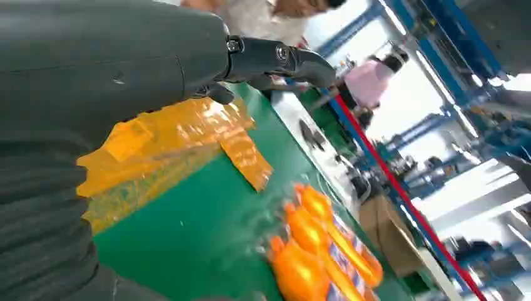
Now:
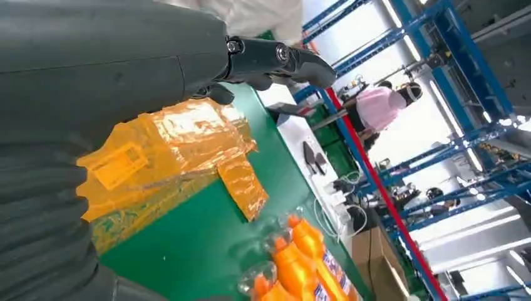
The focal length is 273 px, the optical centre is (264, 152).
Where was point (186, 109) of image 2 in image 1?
hidden
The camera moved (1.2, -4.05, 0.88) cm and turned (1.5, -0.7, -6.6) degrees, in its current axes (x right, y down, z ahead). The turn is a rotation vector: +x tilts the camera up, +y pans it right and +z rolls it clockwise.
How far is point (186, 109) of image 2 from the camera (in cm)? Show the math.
Same point in image 1: hidden, so can't triangulate
Estimated depth ~ 49.2 cm
